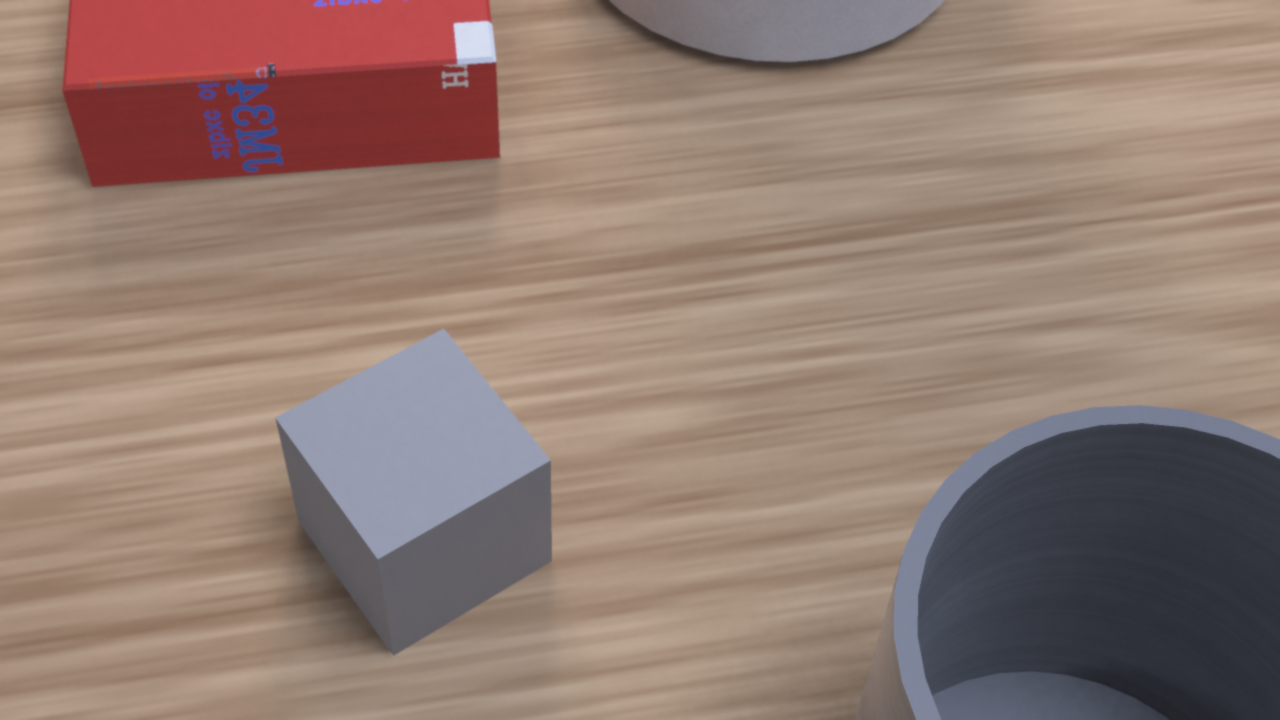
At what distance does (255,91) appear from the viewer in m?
0.359

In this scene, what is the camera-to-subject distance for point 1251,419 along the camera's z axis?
0.351 meters

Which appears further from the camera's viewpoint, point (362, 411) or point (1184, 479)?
point (362, 411)

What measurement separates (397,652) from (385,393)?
45 millimetres

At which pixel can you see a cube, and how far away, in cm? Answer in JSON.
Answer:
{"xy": [419, 489], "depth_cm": 29.8}

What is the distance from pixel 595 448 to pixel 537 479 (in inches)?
1.58

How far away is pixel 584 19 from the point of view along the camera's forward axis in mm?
410

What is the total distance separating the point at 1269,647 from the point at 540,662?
118mm

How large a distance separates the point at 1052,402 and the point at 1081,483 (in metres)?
0.089

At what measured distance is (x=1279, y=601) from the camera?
10.62 inches

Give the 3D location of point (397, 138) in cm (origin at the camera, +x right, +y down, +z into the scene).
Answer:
(-4.9, -4.5, 37.5)

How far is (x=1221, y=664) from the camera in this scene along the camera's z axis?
289 mm

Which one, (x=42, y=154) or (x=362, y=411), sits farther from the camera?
(x=42, y=154)

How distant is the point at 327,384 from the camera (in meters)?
0.349

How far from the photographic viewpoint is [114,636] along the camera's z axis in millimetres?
317

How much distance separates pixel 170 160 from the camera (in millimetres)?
372

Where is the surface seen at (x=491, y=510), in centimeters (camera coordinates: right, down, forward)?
(-2.4, 2.4, 30.1)
